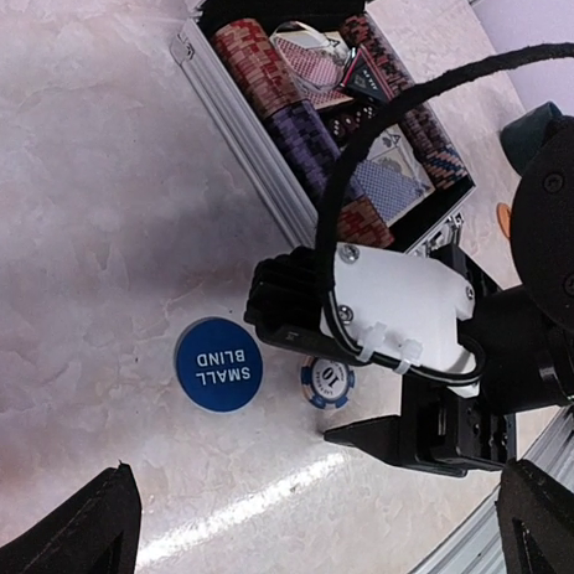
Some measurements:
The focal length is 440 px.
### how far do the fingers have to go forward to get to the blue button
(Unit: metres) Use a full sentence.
The approach-axis offset between the TCP and the blue button is 0.119 meters.

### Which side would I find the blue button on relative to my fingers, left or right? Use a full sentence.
Relative to the end effector, the blue button falls on the left.

